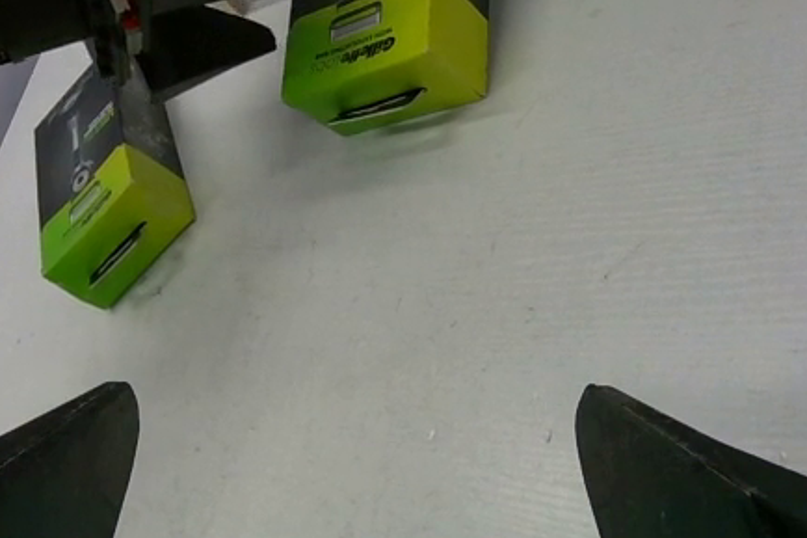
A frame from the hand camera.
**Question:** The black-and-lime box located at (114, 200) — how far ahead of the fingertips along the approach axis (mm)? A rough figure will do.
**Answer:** Approximately 269mm.

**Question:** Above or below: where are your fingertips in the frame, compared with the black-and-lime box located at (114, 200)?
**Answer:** In the frame, the fingertips are below the black-and-lime box located at (114, 200).

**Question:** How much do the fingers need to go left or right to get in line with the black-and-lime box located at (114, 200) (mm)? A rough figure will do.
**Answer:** It's 154mm to the left.

